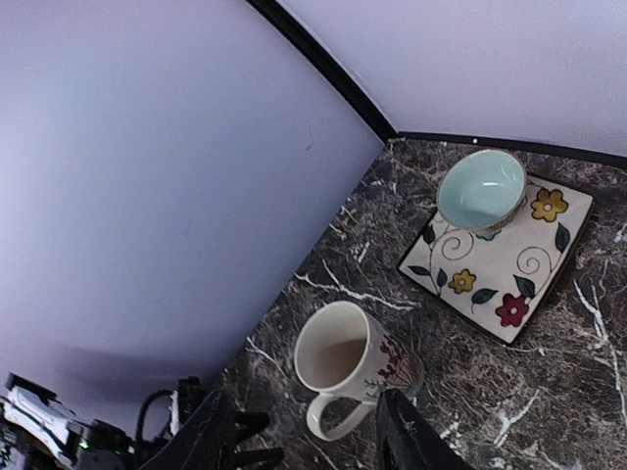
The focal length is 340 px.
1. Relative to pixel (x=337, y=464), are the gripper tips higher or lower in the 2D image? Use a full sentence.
The gripper tips are higher in the 2D image.
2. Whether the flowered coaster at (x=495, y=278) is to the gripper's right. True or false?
True.
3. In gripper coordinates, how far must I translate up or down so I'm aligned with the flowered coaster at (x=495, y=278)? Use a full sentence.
In gripper coordinates, the vertical correction needed to align with the flowered coaster at (x=495, y=278) is 10.8 cm down.
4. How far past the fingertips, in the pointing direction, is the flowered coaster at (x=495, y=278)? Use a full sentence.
Depth-wise, along the approach, the flowered coaster at (x=495, y=278) lies in front of the fingers by 23.2 cm.
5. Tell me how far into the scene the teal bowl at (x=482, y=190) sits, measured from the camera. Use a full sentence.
The depth at the teal bowl at (x=482, y=190) is 38.6 cm.
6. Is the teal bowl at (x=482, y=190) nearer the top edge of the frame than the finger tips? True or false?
True.
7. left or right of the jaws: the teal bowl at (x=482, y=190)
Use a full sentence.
With respect to the fingers, the teal bowl at (x=482, y=190) is located on the right.
